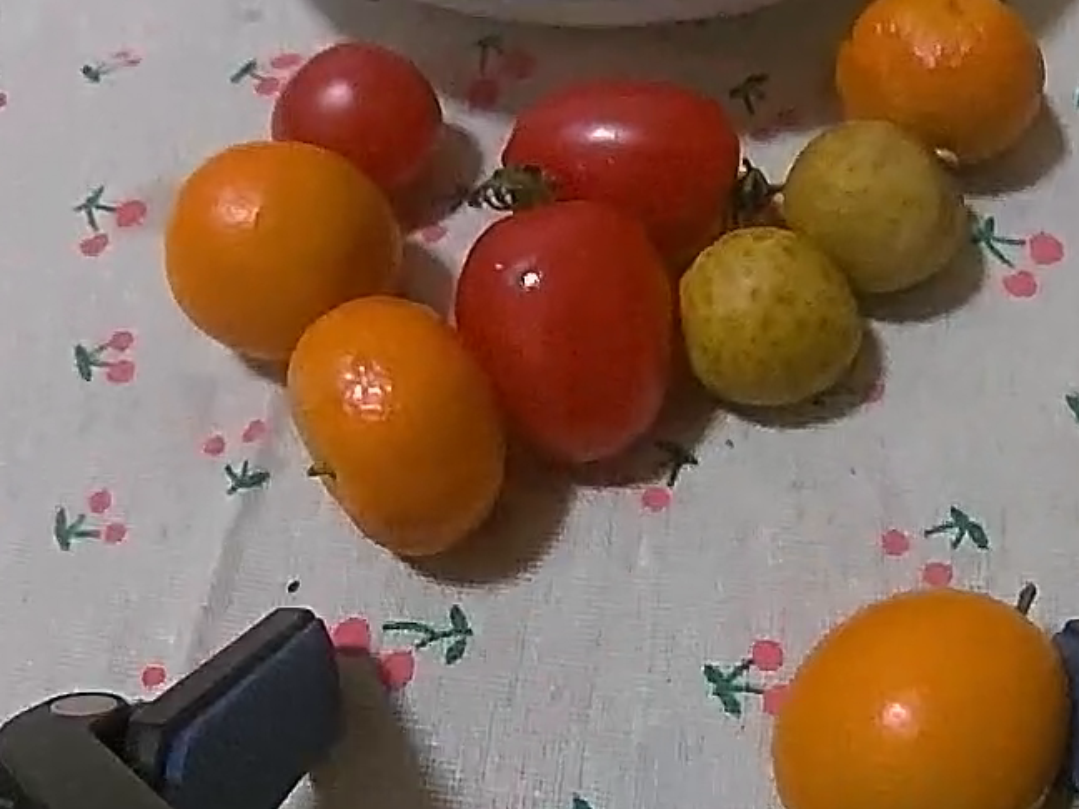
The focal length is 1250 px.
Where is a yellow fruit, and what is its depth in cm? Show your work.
Location: (870, 192)
Edges: (812, 143), (943, 266)
Size in pixels = sqrt((943 - 812)^2 + (266 - 143)^2) = 180 px
Physical size: about 2.7 cm
Depth = focal length * physical size / size in pixels = 1250 * 2.7 / 180 = 18.8 cm
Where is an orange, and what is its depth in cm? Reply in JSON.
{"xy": [926, 726], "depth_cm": 12.9}
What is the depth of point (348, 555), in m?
0.17
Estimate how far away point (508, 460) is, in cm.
17.9
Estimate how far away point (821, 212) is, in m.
0.18
